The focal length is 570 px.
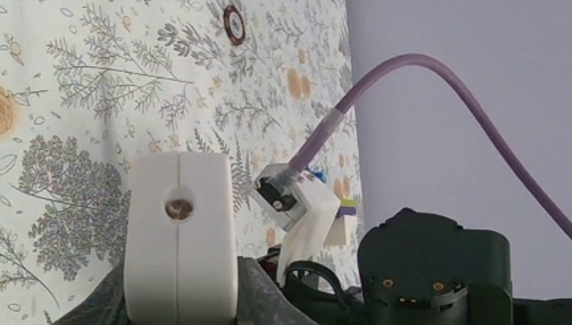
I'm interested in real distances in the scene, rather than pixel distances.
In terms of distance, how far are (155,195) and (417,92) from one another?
0.861 m

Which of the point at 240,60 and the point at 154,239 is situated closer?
the point at 154,239

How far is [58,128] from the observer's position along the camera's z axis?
34.3 centimetres

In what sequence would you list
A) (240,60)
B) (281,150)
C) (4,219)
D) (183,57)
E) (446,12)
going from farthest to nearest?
(446,12), (281,150), (240,60), (183,57), (4,219)

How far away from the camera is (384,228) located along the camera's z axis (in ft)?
0.971

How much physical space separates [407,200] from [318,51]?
0.277 meters

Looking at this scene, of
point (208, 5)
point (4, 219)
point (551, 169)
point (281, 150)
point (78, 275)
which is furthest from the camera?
point (551, 169)

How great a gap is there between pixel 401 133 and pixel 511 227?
0.211 m

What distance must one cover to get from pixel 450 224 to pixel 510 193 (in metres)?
0.616

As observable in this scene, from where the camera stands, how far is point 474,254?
27.8 centimetres

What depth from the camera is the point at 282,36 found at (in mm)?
707

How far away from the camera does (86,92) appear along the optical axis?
37.2 cm

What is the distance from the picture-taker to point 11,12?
0.322 meters

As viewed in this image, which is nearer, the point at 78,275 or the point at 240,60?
the point at 78,275

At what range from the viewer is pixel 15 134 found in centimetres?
31.1

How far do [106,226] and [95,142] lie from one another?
5.7 cm

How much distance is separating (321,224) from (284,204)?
0.102 ft

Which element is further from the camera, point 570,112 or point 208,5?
point 570,112

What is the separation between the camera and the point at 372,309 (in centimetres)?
28.8

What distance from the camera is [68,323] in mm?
91

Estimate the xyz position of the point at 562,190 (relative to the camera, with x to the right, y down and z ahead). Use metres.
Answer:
(0.372, 0.040, 0.835)

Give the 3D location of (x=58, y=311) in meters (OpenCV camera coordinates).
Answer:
(-0.136, 0.089, 0.322)

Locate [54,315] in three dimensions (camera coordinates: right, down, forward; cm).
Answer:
(-13.7, 9.1, 31.9)
